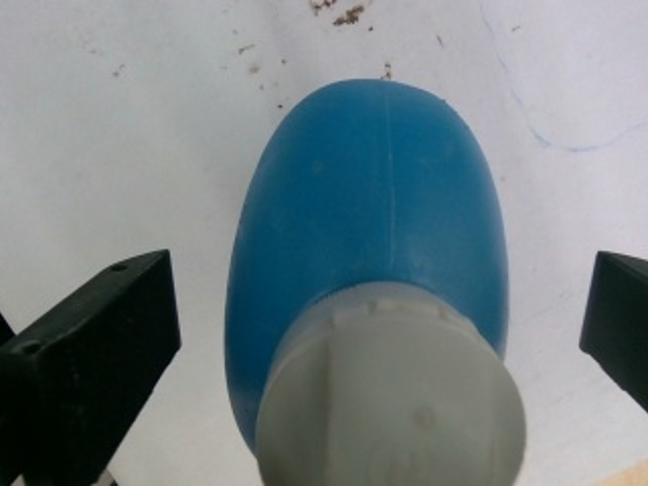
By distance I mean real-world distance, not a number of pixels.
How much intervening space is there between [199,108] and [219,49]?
30mm

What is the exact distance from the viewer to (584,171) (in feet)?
0.760

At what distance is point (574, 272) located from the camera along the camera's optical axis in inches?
9.51

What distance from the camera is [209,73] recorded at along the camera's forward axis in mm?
221

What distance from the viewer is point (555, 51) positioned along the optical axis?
0.220 metres

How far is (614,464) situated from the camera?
0.869ft

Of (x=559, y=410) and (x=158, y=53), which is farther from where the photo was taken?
(x=559, y=410)

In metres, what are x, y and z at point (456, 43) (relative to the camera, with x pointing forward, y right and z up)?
(0.220, 0.067, 0.101)

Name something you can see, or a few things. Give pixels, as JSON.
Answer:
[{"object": "pale cap", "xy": [393, 395]}, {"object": "blue shoulder", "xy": [375, 203]}]

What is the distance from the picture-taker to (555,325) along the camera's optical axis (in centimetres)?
24.7

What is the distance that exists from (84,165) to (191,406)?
0.475 ft

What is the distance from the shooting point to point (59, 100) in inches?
8.79

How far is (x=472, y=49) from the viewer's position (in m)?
0.220

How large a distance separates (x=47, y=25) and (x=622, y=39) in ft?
0.945

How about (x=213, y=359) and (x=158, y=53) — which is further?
(x=213, y=359)

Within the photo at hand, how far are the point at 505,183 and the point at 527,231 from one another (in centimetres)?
3.0

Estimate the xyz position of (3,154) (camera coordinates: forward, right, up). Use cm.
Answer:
(22.8, -16.4, 4.5)
